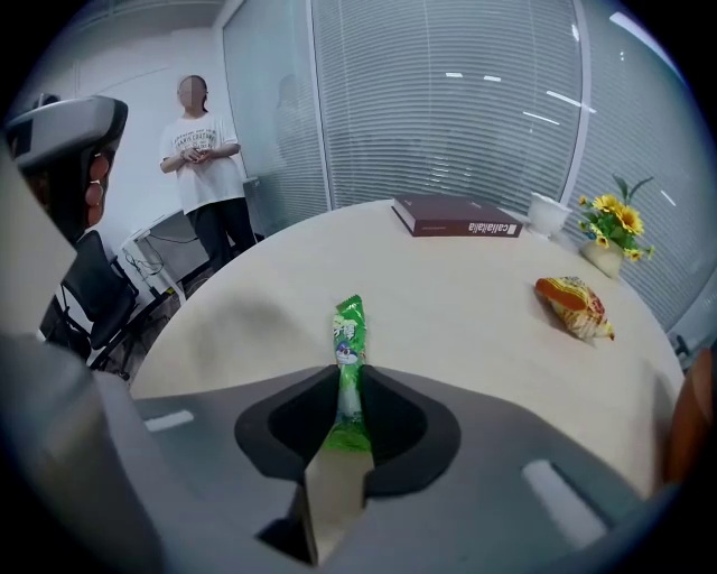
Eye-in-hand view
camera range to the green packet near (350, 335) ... 0.117 m
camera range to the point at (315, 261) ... 0.222 m
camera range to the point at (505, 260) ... 0.203 m
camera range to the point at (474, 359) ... 0.111 m
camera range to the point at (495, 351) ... 0.112 m
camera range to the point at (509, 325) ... 0.127 m
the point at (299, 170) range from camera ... 0.949 m
